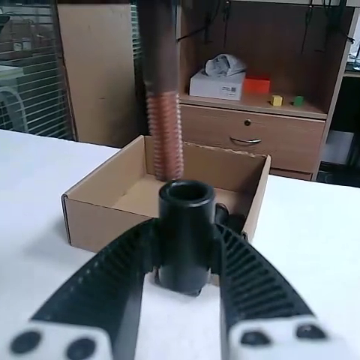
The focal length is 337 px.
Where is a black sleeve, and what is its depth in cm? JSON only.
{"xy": [186, 233], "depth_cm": 12.7}
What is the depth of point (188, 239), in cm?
12.8
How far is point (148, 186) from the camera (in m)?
0.477
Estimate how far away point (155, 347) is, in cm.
24.6
